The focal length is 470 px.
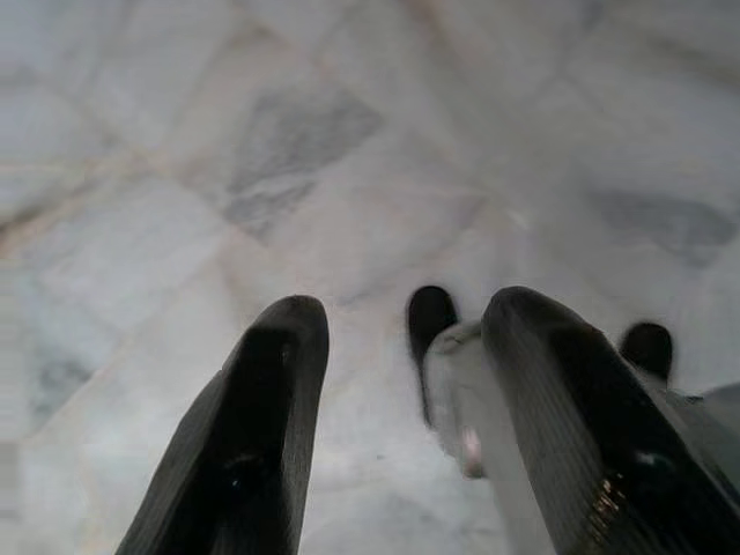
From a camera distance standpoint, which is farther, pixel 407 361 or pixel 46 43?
pixel 46 43

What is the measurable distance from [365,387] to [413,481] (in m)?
0.145

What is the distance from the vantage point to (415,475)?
65.2 centimetres

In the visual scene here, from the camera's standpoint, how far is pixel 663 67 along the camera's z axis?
87.0 cm

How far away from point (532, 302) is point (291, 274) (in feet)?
1.962

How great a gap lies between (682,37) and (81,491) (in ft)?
4.199

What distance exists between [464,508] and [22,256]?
742 mm

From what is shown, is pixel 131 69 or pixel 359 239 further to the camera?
pixel 131 69

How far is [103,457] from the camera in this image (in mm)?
681

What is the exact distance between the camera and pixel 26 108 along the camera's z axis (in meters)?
0.790

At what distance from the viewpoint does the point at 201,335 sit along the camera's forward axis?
679mm

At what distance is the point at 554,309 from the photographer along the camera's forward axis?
0.087 meters

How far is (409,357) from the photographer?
65.7 centimetres

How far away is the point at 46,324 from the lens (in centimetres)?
69.2

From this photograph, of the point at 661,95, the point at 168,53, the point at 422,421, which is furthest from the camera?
the point at 661,95

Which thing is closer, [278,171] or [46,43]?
[278,171]

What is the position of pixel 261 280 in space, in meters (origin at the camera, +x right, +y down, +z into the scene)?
(-0.160, 0.002, 0.674)

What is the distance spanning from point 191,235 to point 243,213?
0.083m

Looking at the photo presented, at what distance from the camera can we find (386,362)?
0.658 meters

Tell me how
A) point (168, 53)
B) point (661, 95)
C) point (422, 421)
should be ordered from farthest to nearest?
point (661, 95), point (168, 53), point (422, 421)

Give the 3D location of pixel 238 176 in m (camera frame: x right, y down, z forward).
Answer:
(-0.196, -0.148, 0.682)

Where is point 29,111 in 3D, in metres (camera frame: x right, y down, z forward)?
(-0.578, -0.281, 0.786)

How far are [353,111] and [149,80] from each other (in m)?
0.342
